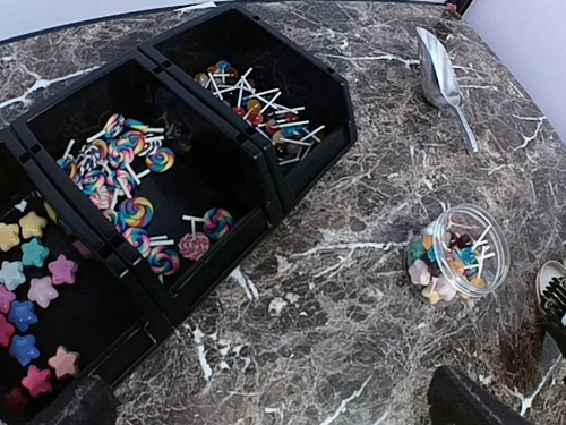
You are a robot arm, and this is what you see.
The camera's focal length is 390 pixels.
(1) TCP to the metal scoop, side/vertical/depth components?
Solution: right: 0.214 m, then up: 0.030 m, then forward: 0.393 m
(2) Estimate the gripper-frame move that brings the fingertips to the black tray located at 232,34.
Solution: left: 0.036 m, then up: 0.084 m, then forward: 0.338 m
